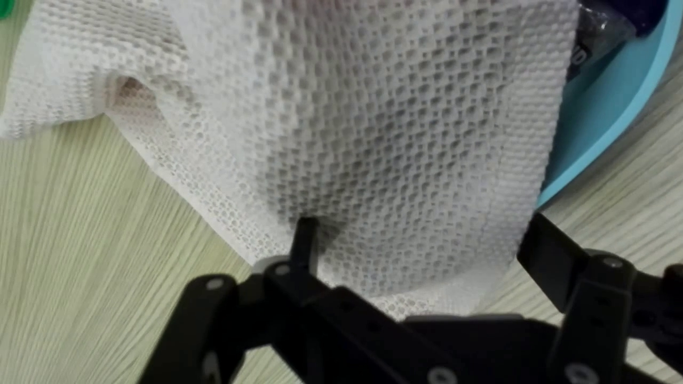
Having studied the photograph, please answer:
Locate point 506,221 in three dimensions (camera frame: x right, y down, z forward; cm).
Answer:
(6.0, 1.2, 14.4)

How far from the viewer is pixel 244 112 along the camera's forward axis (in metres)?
0.115

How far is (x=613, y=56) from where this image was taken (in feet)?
0.453

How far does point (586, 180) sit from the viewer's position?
0.165 metres

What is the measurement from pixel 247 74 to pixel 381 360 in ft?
0.259

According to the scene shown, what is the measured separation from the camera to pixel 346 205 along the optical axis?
0.477 feet

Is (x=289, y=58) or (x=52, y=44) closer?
(x=289, y=58)

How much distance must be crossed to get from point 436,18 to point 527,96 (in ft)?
0.131

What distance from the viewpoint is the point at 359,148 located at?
0.129 m

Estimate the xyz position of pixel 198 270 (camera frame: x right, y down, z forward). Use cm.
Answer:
(-10.4, 5.9, 27.6)

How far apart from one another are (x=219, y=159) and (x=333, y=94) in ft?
0.300

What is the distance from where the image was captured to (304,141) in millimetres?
117

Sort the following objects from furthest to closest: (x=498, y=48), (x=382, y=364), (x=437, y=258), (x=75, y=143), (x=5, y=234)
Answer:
(x=5, y=234) → (x=75, y=143) → (x=437, y=258) → (x=498, y=48) → (x=382, y=364)

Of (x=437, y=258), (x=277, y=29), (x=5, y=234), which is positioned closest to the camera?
(x=277, y=29)

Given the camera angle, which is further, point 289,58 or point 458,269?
point 458,269

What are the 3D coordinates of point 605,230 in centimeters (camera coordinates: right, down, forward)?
(11.3, 1.8, 16.9)

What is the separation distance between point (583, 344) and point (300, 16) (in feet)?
0.328

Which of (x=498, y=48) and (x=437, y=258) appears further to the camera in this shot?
(x=437, y=258)

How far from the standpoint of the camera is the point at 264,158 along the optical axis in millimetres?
125

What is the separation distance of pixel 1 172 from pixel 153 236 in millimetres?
165

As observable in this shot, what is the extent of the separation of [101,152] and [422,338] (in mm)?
275

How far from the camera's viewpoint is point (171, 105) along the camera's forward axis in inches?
7.15

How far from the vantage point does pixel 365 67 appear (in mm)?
121
